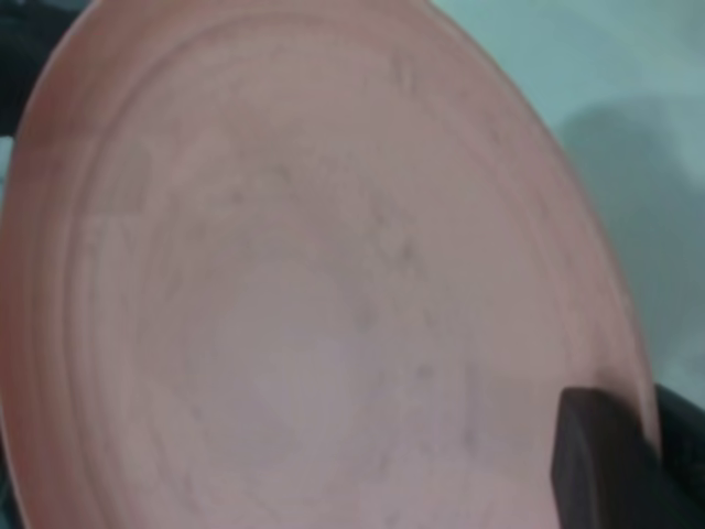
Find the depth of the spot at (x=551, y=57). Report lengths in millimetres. About 274 mm from the camera.
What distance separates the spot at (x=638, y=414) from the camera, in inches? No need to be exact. Approximately 5 in.
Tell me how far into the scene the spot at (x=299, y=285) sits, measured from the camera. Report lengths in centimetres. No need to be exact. 18 cm, roughly.
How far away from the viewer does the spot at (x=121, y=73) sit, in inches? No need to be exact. Close to 8 in.
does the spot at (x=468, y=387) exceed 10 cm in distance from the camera Yes.
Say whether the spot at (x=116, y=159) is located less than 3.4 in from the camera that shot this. No.
